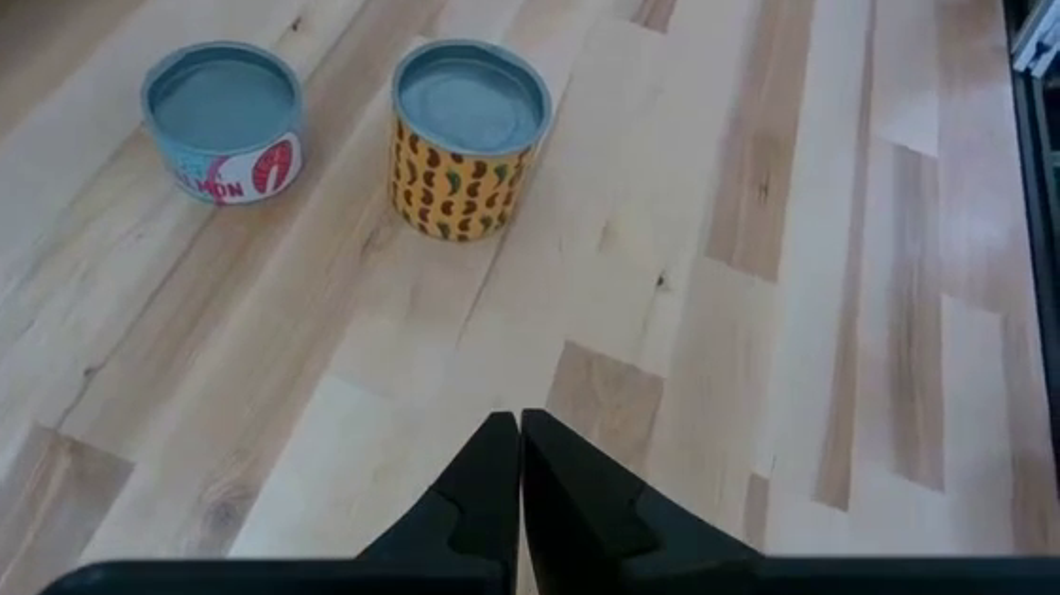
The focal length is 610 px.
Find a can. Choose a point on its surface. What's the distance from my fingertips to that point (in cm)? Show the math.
Where the fingertips would meet: pixel (518, 438), depth ≈ 11.0 cm
Can: pixel (222, 87), depth ≈ 26.5 cm
Forward = object depth − fingertip depth = 26.5 − 11.0 = 15.5 cm
Right of the fingertips ≈ -11.4 cm
Down from the fingertips ≈ -12.5 cm
Distance = √(forward² + right² + down²) = √(15.5² + (-11.4)² + (-12.5)²) = 22.9 cm
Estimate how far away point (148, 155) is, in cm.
28.0
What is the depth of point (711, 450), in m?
0.260
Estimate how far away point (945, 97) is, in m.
0.394
